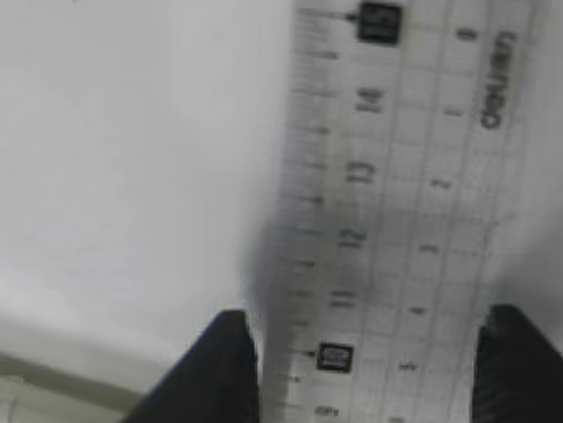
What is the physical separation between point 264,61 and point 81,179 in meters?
0.032

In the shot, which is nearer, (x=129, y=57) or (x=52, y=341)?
(x=129, y=57)

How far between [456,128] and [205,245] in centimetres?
4.0

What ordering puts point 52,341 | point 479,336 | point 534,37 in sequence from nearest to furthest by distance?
1. point 534,37
2. point 479,336
3. point 52,341

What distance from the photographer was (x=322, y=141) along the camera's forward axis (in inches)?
4.09

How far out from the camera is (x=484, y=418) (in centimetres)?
11.1

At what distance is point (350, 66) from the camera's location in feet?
0.319

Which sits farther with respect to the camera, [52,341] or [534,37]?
[52,341]

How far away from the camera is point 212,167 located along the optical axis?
10.9 centimetres

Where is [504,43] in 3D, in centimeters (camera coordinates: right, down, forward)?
(2.6, -2.0, 9.2)

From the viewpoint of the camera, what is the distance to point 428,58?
0.311 ft

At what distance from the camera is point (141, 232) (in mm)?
118

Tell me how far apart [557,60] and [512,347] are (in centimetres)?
3.6

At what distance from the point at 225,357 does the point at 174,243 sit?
0.072 ft

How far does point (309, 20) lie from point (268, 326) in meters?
0.050

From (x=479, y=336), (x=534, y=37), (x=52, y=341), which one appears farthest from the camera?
(x=52, y=341)

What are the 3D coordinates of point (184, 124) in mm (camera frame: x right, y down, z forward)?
(-12, -11, 106)

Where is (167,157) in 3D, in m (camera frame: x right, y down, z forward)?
(-0.015, -0.007, 0.109)

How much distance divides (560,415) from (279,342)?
5.1 centimetres

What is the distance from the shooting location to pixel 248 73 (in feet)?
0.328

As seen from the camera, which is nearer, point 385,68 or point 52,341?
point 385,68

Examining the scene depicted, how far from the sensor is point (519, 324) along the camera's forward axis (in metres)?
0.108

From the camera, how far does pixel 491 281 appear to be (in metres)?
0.114
